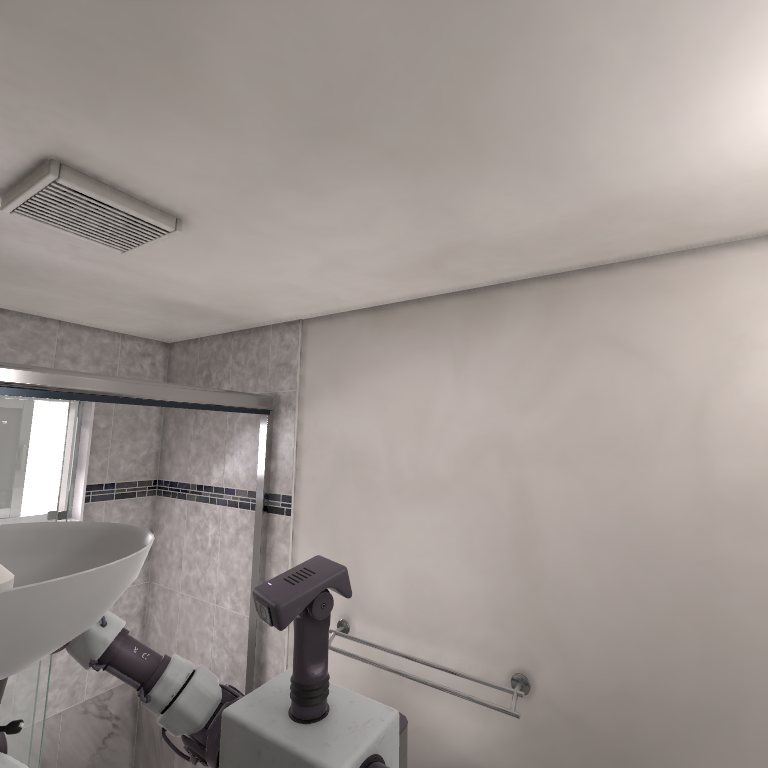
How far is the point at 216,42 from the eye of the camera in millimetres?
520

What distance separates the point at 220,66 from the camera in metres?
0.554

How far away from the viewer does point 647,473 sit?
3.412 feet

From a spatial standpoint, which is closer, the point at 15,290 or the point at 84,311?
the point at 15,290

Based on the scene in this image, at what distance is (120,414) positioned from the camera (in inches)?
78.97

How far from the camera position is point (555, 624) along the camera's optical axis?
110.9 centimetres

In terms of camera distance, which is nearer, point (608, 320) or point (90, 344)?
point (608, 320)

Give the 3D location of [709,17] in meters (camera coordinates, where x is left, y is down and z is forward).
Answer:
(-0.370, -0.416, 0.479)

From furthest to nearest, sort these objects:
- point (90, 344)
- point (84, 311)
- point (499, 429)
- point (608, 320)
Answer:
point (90, 344), point (84, 311), point (499, 429), point (608, 320)

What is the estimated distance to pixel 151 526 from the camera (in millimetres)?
2101

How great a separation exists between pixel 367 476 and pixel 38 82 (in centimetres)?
123.5

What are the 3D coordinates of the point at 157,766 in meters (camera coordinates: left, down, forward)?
(1.011, 1.707, 1.880)

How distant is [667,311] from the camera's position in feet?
3.470

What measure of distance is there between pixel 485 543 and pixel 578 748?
51.3 cm

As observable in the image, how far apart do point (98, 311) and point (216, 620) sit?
4.481 ft

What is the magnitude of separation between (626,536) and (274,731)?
882mm

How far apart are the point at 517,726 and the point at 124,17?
1628 mm

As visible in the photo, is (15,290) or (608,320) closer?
(608,320)

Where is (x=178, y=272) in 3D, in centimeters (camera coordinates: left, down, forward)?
(61.5, -33.4, 126.0)

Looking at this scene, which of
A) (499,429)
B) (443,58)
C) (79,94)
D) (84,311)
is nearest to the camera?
(443,58)

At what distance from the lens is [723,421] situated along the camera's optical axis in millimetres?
974

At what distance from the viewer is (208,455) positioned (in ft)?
6.386

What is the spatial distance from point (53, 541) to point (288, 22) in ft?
2.212
